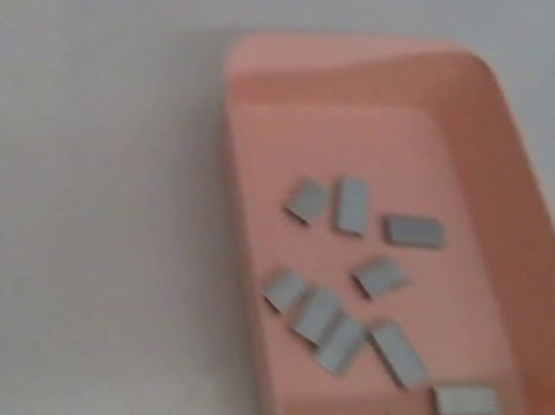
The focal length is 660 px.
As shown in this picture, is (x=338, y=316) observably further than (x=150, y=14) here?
No

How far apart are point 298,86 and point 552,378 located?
0.549ft

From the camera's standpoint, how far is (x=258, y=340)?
9.50 inches

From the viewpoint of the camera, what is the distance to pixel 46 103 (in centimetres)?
29.0

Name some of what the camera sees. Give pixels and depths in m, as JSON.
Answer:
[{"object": "small grey metal staple strips", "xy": [367, 276], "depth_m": 0.285}, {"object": "salmon-pink rectangular plastic tray", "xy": [362, 54], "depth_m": 0.306}]

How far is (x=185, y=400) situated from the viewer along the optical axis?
0.246 m

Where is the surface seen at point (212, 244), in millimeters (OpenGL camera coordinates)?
(-28, -16, -279)

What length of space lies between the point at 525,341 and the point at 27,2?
0.276 m

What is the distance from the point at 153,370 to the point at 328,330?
7.3cm

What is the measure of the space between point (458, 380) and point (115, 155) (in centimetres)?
17.5

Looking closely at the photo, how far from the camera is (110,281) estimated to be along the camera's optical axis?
259 millimetres

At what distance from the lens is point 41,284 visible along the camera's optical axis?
25.1 centimetres

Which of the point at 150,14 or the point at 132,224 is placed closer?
the point at 132,224

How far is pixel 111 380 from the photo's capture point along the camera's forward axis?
0.242 meters

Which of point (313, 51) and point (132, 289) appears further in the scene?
point (313, 51)

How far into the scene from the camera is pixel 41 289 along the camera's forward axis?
0.250 meters

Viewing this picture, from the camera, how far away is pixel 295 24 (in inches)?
13.88

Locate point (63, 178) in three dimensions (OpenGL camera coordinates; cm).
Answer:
(-9.1, 1.2, -27.5)
